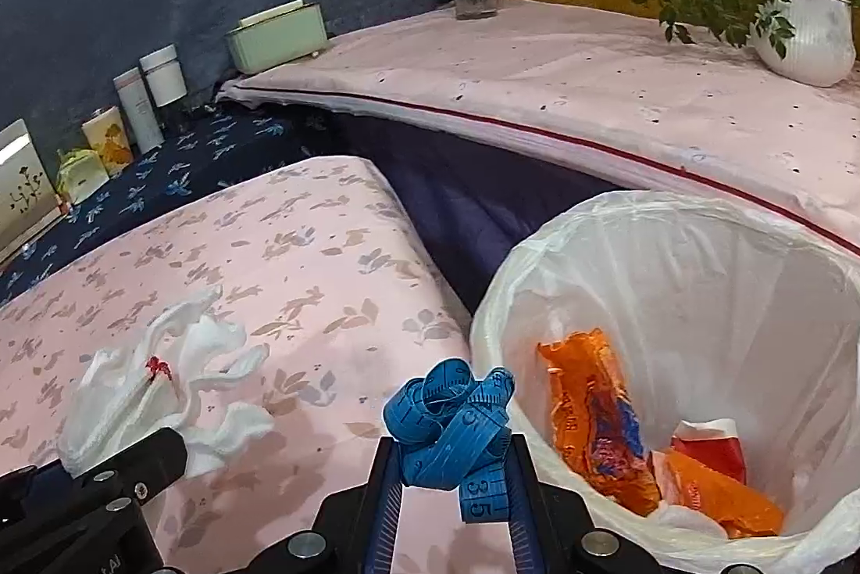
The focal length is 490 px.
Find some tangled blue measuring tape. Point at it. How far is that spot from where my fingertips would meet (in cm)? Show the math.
Where the fingertips would meet: at (457, 468), depth ~ 12.9 cm
Tangled blue measuring tape: at (447, 421), depth ~ 11.1 cm
Ahead = object depth - fingertip depth = 11.1 - 12.9 = -1.8 cm
Right of the fingertips ~ -0.2 cm
Down from the fingertips ~ -1.6 cm
Distance = sqrt(ahead**2 + right**2 + down**2) = sqrt((-1.8)**2 + (-0.2)**2 + (-1.6)**2) = 2.4 cm
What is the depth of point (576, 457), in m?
0.305
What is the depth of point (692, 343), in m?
0.357
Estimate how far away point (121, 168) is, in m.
0.774
